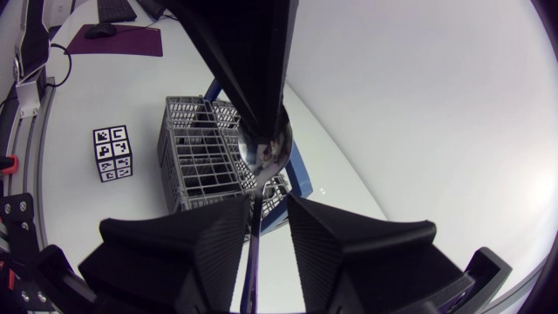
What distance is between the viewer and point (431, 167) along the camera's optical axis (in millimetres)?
519

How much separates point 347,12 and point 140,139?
2.734ft

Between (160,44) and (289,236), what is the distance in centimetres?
70.1

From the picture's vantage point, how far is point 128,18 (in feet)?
1.696

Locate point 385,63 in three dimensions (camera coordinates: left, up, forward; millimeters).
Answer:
(-413, 302, 581)

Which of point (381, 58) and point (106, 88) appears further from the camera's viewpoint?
point (381, 58)

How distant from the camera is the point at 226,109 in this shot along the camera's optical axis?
0.325m

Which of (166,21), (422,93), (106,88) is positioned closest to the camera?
(106,88)

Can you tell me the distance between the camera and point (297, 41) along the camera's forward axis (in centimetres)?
81.9

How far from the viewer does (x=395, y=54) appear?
547 millimetres

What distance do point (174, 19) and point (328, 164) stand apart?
0.957m

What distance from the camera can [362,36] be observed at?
2.021ft

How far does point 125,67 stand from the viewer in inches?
15.56

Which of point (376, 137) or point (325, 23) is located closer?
point (376, 137)

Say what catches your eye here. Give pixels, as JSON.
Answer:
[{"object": "metal spoon", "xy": [266, 148]}]

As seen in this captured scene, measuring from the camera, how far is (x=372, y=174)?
68.1cm

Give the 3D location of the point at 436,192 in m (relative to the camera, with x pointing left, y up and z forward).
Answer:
(-0.584, -0.160, 0.506)

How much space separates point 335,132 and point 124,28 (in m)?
0.937
